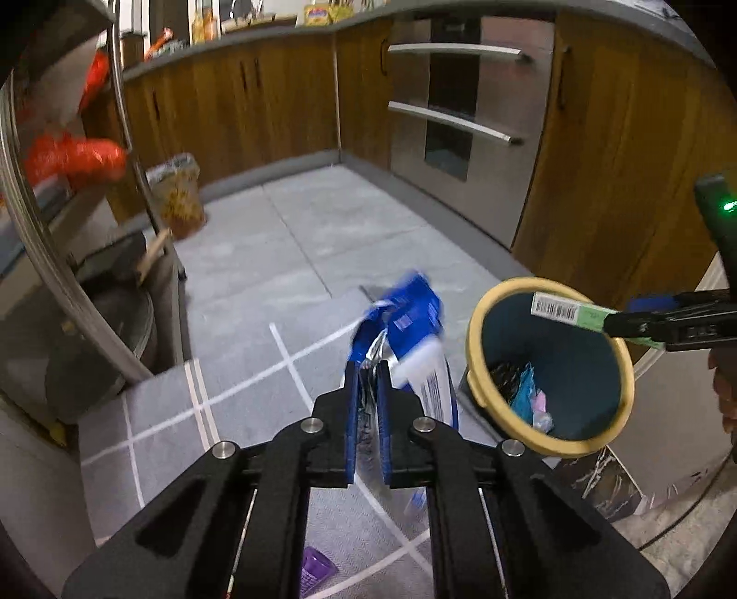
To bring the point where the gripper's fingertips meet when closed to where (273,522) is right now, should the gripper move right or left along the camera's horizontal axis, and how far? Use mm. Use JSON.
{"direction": "left", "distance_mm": 17}

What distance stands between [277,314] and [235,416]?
431 mm

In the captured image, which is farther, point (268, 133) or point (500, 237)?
point (268, 133)

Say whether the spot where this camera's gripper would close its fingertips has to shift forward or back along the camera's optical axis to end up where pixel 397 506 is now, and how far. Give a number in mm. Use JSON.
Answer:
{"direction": "forward", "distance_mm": 80}

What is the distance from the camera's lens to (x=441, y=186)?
823 millimetres

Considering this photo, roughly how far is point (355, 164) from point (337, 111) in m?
0.309

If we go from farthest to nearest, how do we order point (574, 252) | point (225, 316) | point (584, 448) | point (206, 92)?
point (206, 92) → point (225, 316) → point (574, 252) → point (584, 448)

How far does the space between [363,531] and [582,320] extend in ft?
0.854

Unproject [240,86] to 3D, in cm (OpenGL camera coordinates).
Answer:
(-54.6, 94.4, -88.2)

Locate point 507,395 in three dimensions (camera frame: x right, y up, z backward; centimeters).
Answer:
(24.7, -16.2, -42.7)

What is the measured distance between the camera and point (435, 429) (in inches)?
2.88

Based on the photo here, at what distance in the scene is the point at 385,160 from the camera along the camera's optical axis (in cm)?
103.9

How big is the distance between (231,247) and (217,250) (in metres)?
0.053

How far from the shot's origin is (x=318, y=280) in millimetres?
770

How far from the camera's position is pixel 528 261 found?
629mm

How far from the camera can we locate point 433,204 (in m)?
0.899

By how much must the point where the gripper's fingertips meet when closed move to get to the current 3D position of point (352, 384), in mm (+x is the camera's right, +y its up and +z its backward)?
(-4, 5, 30)

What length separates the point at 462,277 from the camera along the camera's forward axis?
0.771 metres

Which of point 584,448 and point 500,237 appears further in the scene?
point 500,237

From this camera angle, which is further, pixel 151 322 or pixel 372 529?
pixel 151 322

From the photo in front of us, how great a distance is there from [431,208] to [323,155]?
76.0cm

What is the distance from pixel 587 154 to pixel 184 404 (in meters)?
0.776

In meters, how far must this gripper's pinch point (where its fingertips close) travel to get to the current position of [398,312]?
0.041

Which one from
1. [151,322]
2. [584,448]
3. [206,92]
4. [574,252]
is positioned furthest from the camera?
[206,92]

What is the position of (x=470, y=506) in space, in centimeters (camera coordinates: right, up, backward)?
(2.2, -4.2, -4.4)

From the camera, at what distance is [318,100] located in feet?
3.634

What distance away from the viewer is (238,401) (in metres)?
0.288
